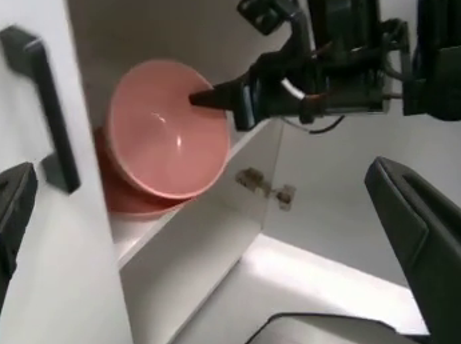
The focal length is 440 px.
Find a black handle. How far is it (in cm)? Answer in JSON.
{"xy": [24, 54], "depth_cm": 21.2}
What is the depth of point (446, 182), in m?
0.602
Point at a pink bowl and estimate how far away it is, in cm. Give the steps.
Location: (167, 135)
Edge pixels: (154, 194), (184, 64)
Size in pixels = √((184 - 154)² + (194 - 64)²) = 133 px
True size ≈ 15.1 cm
Depth = focal length × true size / size in pixels = 440 × 15.1 / 133 = 50.0 cm
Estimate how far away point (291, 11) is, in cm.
40.3
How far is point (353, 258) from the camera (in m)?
0.781
